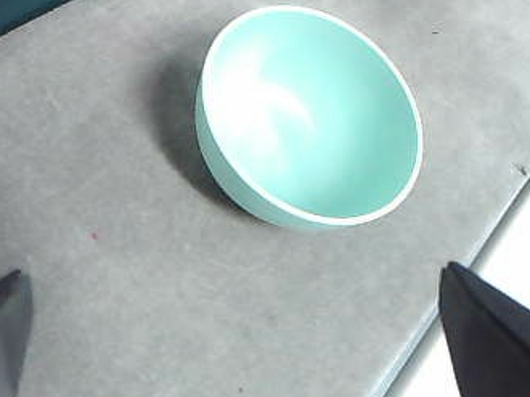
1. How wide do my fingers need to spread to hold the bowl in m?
0.116 metres
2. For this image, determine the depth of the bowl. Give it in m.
0.423 metres
